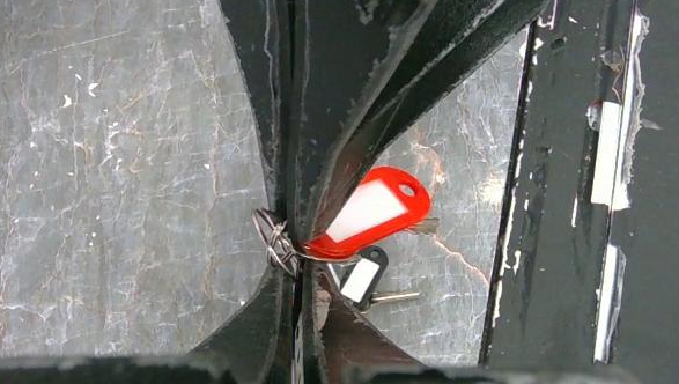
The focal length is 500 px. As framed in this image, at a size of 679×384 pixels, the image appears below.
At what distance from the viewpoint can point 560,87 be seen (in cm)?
35.0

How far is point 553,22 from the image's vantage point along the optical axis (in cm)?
36.1

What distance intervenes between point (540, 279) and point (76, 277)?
33.0 cm

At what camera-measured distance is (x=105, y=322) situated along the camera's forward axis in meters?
0.355

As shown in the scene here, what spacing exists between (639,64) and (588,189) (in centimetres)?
9.2

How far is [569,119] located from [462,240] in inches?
4.26

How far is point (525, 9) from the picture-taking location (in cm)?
10.7

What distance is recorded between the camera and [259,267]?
0.350 m

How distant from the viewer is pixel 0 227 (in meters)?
0.384

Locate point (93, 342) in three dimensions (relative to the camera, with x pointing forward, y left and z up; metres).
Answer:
(0.353, 0.182, -0.111)

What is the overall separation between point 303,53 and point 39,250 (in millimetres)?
385

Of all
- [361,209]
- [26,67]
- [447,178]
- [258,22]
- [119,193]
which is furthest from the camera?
[26,67]

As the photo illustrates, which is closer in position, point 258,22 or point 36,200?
point 258,22

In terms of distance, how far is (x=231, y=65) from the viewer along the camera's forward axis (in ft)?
1.272

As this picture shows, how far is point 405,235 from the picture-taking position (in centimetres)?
34.3

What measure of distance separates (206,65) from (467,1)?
334 mm

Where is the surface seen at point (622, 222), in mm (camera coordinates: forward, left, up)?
(324, -177, -19)

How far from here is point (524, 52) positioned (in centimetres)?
36.0

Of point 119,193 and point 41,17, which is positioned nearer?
point 119,193

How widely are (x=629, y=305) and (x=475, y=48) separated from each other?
0.268 m

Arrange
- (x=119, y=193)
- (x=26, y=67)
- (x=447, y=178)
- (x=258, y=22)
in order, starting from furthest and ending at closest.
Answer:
1. (x=26, y=67)
2. (x=119, y=193)
3. (x=447, y=178)
4. (x=258, y=22)

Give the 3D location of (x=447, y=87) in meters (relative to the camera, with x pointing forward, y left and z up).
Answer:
(0.116, -0.024, 0.024)

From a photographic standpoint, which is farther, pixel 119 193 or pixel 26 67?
pixel 26 67
